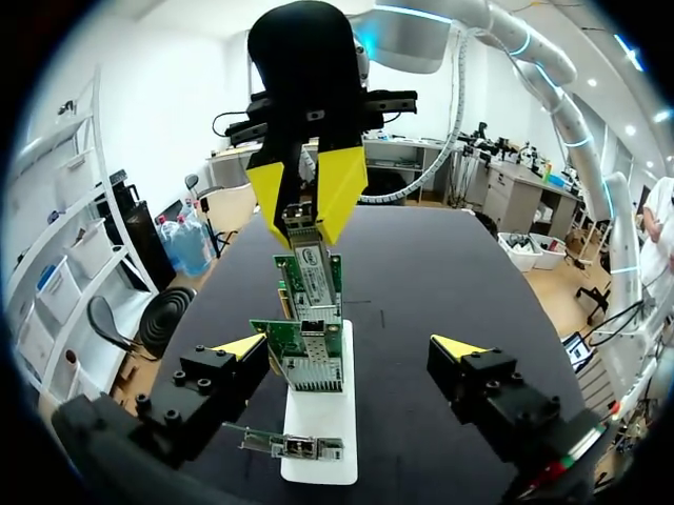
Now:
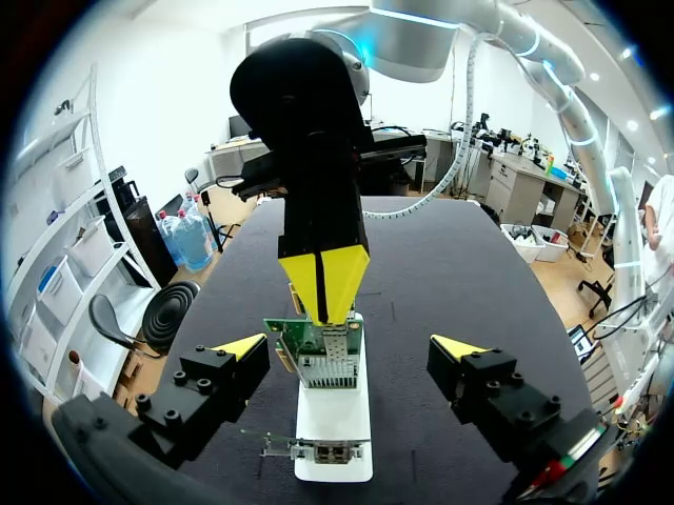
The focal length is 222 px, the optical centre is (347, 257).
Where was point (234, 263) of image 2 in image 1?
[231, 269]
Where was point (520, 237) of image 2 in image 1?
[517, 245]
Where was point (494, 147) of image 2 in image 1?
[492, 156]
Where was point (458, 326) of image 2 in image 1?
[451, 331]
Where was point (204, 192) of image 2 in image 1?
[204, 198]
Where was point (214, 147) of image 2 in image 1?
[214, 154]
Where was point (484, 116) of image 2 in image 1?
[482, 125]
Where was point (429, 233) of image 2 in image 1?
[421, 242]
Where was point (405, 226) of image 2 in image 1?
[398, 235]
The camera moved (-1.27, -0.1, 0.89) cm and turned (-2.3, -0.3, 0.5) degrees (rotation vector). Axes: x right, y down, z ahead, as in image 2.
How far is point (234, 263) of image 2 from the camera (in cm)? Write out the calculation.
In image 1: (231, 269)
Lens distortion: too large to triangulate
Depth: about 40.9 cm
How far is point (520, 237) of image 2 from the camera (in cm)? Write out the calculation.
In image 1: (517, 245)
Lens distortion: too large to triangulate
Depth: about 146.0 cm
